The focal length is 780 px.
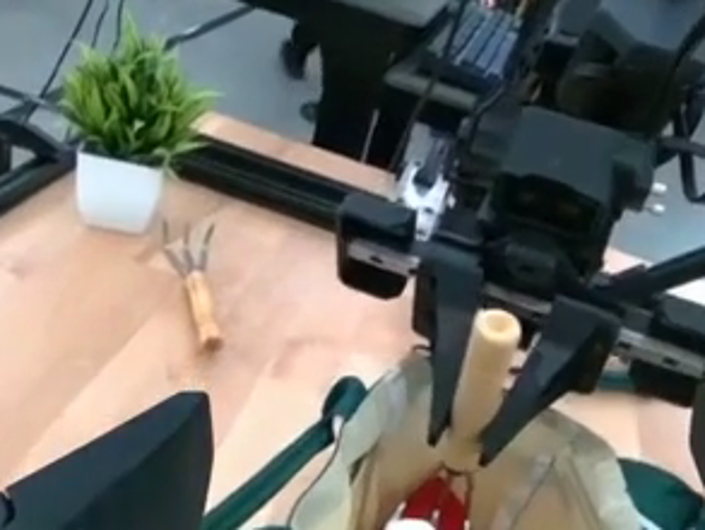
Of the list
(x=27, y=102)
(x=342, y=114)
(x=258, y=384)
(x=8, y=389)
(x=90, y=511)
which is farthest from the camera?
(x=27, y=102)

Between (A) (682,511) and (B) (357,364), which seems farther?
(B) (357,364)

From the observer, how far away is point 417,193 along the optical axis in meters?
0.821

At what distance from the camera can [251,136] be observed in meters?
0.900

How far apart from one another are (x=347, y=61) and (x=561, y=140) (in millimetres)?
778

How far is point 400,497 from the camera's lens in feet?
1.167

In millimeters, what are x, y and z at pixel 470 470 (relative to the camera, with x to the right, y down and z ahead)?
(54, 94, 352)

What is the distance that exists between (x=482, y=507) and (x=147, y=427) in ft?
0.967

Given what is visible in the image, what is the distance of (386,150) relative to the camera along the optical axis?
110.1 cm

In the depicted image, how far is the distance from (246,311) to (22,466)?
21.4cm

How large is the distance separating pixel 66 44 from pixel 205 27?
2.160 feet

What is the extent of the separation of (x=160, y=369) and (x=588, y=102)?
1.080 feet

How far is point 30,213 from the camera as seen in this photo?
2.134 feet

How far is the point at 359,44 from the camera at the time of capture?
1030 millimetres

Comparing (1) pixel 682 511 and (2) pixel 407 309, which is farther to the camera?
(2) pixel 407 309

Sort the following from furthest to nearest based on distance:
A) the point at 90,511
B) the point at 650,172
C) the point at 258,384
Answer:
the point at 258,384
the point at 650,172
the point at 90,511

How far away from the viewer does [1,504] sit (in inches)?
2.90

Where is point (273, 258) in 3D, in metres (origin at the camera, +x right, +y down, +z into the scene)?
(-0.069, -0.005, 0.683)

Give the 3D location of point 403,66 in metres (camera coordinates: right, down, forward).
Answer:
(0.068, -0.263, 1.037)

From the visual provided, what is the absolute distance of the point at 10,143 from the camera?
2.297ft

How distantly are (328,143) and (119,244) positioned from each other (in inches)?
20.79

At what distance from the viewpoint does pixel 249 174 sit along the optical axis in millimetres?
778

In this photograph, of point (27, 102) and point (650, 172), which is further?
point (27, 102)
